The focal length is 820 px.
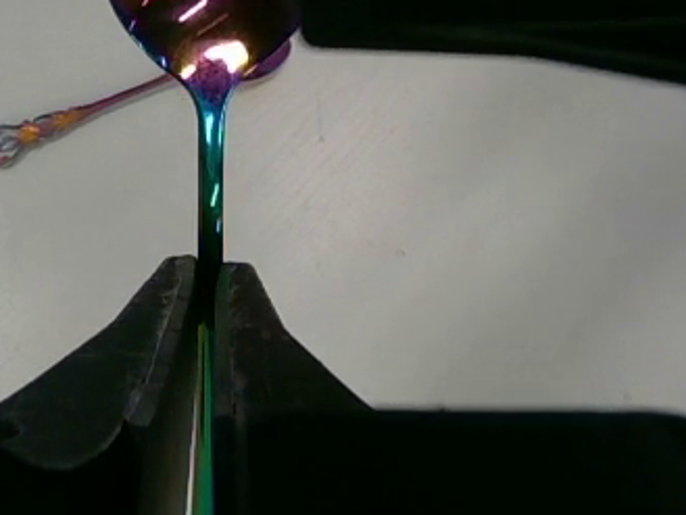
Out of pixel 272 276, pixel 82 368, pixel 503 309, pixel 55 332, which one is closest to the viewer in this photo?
pixel 82 368

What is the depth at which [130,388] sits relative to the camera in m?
0.09

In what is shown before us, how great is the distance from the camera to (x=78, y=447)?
67 mm

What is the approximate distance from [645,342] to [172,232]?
0.24 meters

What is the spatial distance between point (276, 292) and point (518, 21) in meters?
0.30

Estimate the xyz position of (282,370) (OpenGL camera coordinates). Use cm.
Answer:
(-0.7, -1.3, -9.4)

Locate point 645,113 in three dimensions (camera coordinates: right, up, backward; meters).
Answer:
(0.163, 0.079, -0.459)

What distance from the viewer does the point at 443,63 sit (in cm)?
43.1

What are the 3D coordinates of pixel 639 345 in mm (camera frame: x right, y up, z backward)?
(146, -43, -433)

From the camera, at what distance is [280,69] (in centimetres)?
40.5

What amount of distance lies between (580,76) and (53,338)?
30.6 centimetres

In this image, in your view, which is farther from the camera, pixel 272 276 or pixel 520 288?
pixel 520 288

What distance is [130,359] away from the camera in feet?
0.31

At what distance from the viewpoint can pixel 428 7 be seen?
0.305 ft

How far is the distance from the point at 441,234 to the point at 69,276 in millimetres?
181

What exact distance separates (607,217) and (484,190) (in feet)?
0.22

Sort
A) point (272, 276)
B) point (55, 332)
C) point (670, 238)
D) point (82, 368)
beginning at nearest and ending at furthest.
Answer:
1. point (82, 368)
2. point (55, 332)
3. point (272, 276)
4. point (670, 238)

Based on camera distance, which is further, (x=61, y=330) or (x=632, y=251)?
(x=632, y=251)

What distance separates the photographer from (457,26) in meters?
0.09

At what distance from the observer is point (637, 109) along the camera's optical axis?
18.03 inches

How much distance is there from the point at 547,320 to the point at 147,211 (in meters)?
0.20

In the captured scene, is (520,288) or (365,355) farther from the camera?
(520,288)

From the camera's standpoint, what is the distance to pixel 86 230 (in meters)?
0.36
